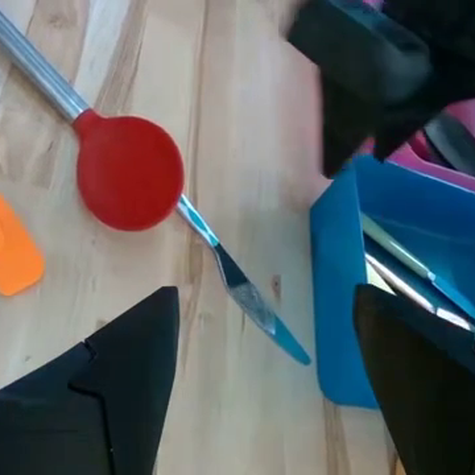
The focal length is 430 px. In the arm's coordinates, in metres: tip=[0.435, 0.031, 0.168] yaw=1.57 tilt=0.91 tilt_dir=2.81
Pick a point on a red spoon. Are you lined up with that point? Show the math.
Red spoon: pixel (128, 153)
Where the gripper would land if lowered straight down: (136, 393)
Offset right in the picture ≈ -0.029 m
Offset up in the picture ≈ 0.140 m
Picture right, in the arm's axes = (cos(yaw), sin(yaw)) = (cos(1.57), sin(1.57)) = (0.001, 1.000)
Picture up, in the arm's axes = (-sin(yaw), cos(yaw)) = (-1.000, 0.001)
Move = offset right * picture right + offset up * picture up = -0.029 * (0.001, 1.000) + 0.140 * (-1.000, 0.001) = (-0.140, -0.029) m
Target = tip + move = (0.435, 0.031) + (-0.140, -0.029) = (0.295, 0.002) m
Length of the move = sqrt((-0.140)^2 + (-0.029)^2) = 0.143 m
Lined up (within 0.02 m)? 0.143 >= 0.02, so no
